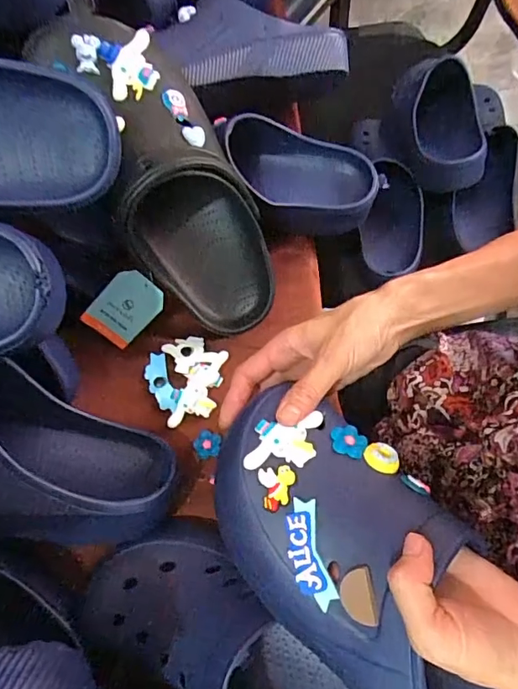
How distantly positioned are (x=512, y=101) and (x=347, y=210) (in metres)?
1.188

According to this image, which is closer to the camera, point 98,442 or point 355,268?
point 98,442

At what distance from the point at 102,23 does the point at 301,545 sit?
40.2 centimetres

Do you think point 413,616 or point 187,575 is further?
point 187,575

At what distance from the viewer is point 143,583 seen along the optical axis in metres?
0.362

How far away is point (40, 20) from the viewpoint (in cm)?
36.4

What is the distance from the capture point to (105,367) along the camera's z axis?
0.495 metres

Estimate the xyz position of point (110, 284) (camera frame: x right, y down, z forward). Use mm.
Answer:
(-136, -55, 455)

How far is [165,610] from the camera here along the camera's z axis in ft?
1.145

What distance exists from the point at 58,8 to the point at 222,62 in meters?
0.173

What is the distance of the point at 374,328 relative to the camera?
1.122ft

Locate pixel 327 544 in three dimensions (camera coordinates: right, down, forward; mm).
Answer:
(41, 122, 294)

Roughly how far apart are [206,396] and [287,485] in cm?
16.4

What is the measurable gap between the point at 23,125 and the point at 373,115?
563mm

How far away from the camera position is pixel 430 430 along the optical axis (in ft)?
1.563

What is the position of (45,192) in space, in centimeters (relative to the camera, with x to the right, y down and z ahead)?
(-14.9, -10.6, 35.3)

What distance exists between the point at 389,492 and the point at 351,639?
0.088 metres

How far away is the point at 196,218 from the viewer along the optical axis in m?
0.445

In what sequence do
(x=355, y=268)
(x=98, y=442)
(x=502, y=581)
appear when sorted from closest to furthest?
1. (x=502, y=581)
2. (x=98, y=442)
3. (x=355, y=268)

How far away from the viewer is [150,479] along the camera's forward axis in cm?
40.8

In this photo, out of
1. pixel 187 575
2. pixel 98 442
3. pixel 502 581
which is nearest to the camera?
pixel 502 581

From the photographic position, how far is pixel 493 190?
712 mm

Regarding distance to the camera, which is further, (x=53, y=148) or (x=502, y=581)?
(x=53, y=148)
